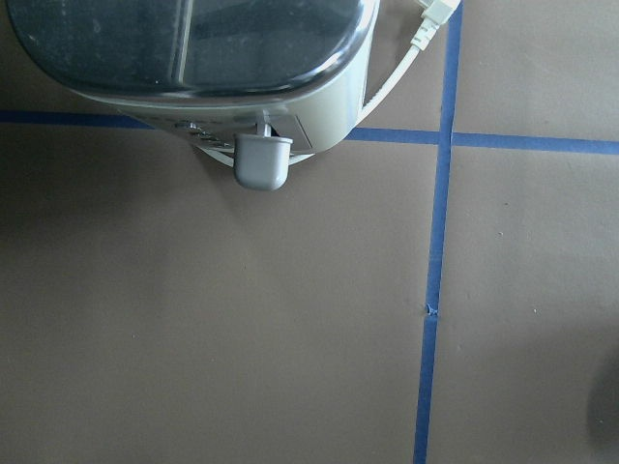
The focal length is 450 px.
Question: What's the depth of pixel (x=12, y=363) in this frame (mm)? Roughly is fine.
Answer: About 377 mm

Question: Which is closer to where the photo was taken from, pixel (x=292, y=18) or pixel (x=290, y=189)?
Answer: Pixel (x=292, y=18)

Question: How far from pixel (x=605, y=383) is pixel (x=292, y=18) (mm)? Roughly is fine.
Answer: About 349 mm

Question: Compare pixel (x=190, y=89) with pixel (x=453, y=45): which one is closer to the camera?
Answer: Pixel (x=190, y=89)

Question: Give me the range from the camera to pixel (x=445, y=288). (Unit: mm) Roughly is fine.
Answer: About 348 mm

